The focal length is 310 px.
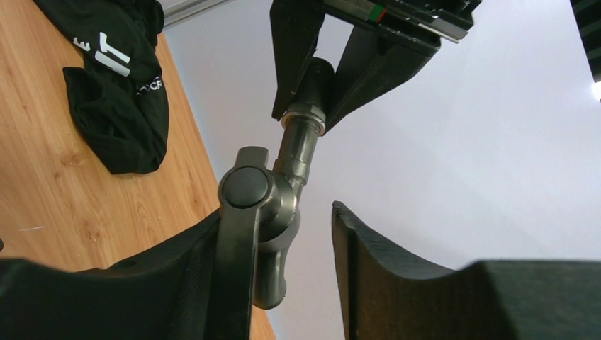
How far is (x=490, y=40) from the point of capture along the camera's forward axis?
28.44 inches

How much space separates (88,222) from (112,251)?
0.045m

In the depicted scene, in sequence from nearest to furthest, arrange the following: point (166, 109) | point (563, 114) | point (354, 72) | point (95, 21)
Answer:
point (354, 72)
point (95, 21)
point (166, 109)
point (563, 114)

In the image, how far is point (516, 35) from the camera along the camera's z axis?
71.8 centimetres

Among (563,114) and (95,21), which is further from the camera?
(563,114)

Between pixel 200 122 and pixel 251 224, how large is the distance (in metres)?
0.727

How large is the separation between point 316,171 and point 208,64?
386 millimetres

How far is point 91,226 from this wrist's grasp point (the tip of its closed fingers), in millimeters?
304

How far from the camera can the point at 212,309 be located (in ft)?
0.286

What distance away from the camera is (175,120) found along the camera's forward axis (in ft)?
2.140

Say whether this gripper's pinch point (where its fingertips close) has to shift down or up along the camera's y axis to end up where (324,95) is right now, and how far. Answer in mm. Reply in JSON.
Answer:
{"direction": "up", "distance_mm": 61}

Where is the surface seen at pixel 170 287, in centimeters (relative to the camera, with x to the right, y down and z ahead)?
(-2.7, 2.5, 6.5)

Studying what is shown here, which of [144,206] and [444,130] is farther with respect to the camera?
[444,130]

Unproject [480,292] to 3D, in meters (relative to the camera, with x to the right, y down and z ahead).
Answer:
(0.020, 0.013, 0.032)

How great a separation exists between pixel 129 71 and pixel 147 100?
0.049 m

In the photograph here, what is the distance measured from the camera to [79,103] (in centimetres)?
38.1

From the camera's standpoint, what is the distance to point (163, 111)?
0.506 meters

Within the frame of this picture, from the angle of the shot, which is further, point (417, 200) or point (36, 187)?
point (417, 200)

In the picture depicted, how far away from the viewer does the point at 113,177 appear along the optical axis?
404 millimetres

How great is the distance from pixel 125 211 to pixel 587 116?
98.6 cm

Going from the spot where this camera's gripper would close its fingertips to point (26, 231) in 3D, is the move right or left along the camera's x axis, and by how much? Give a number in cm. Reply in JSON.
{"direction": "left", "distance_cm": 23.9}

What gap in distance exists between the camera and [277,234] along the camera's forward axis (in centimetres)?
12.0

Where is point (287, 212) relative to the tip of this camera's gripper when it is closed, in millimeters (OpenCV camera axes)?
(2, -2, -29)

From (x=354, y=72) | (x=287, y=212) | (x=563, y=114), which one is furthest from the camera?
(x=563, y=114)

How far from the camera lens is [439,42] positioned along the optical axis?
0.130 m

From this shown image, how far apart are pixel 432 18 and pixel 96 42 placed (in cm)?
47.6

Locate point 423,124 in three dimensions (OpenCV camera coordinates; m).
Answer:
(0.308, -0.107, 0.744)
